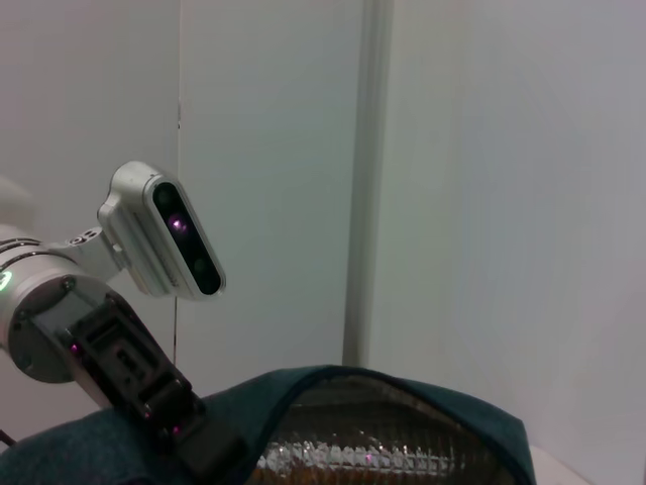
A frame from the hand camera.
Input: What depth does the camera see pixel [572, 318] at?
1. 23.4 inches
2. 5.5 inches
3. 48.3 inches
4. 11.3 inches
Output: 1.
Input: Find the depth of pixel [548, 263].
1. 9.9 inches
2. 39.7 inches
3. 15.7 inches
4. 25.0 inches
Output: 4.
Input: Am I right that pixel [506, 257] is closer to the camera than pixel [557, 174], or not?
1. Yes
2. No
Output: 2.
